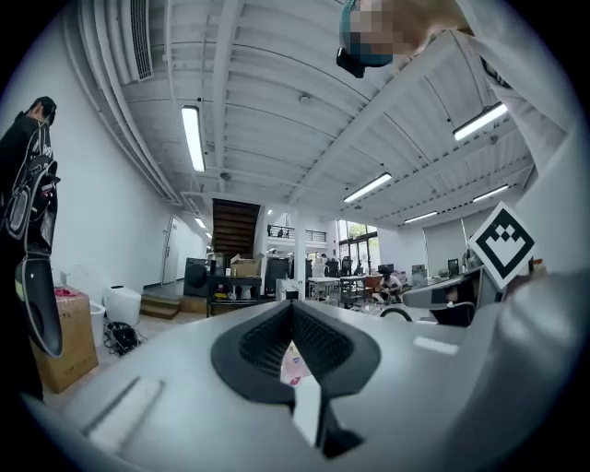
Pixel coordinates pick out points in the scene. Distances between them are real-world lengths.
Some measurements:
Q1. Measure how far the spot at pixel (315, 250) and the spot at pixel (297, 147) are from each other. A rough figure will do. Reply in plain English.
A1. Roughly 385 centimetres.

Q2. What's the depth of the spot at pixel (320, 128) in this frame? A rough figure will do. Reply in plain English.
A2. It's about 165 centimetres away.

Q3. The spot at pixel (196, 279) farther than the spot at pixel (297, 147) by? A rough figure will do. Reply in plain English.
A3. The spot at pixel (196, 279) is 61 centimetres farther back.

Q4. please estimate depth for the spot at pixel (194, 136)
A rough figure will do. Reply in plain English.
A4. Close to 128 centimetres.

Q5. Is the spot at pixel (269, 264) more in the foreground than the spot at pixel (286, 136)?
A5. No.

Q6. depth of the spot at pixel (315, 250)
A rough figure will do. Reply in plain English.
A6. Roughly 521 centimetres.

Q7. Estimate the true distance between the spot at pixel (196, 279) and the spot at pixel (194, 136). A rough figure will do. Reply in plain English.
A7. About 274 centimetres.

